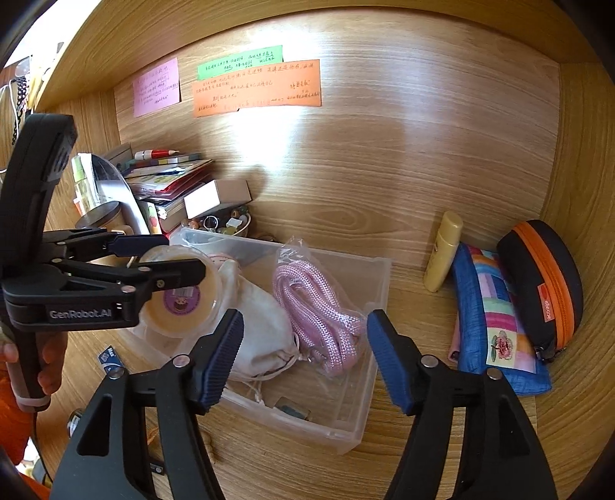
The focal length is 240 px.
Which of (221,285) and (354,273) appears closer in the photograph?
(221,285)

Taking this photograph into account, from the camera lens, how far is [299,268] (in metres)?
0.214

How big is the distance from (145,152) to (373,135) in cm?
36.3

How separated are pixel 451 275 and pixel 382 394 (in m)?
0.212

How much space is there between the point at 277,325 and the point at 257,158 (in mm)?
240

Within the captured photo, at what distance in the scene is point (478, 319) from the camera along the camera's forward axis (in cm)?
16.5

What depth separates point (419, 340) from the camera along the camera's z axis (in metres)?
0.224

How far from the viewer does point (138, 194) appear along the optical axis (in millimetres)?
277

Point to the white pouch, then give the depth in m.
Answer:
[261,327], 0.180 m

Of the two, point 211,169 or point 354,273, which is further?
point 211,169

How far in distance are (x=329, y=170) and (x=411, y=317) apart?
20.8 centimetres

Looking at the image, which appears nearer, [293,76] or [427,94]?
[427,94]

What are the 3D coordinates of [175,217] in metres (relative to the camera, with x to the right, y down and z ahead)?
(-0.191, -0.057, 0.316)

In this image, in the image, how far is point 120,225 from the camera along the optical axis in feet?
0.904

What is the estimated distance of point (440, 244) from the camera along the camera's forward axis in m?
0.246

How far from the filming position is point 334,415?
6.57 inches

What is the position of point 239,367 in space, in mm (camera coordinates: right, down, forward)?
(-51, 89, 169)

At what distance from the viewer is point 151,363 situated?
0.654 ft
